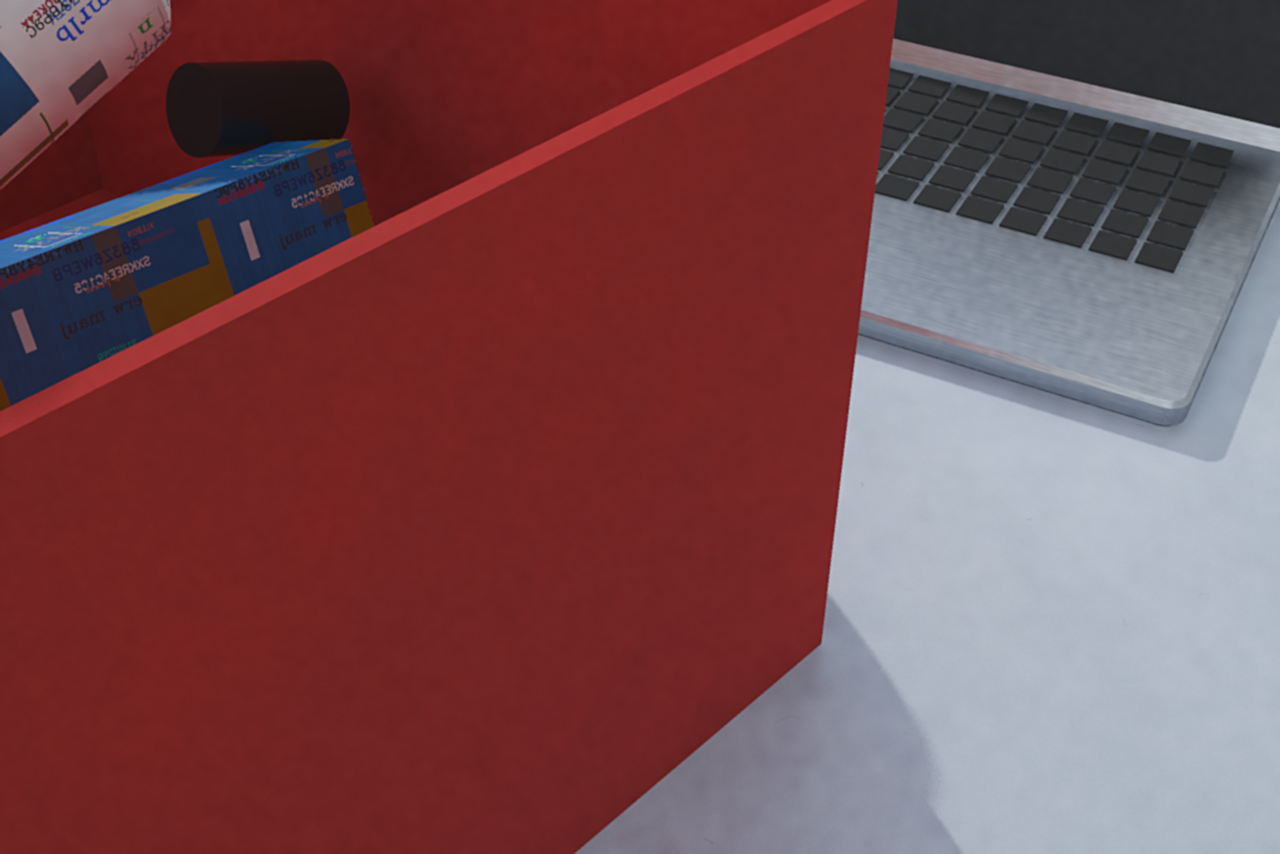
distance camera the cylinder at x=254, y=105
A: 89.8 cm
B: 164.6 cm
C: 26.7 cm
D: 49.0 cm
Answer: D
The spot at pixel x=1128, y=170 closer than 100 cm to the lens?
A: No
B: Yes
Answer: B
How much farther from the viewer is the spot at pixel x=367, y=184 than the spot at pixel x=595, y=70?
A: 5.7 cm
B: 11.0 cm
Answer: B
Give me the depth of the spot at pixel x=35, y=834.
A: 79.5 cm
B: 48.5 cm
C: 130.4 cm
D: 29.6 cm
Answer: D
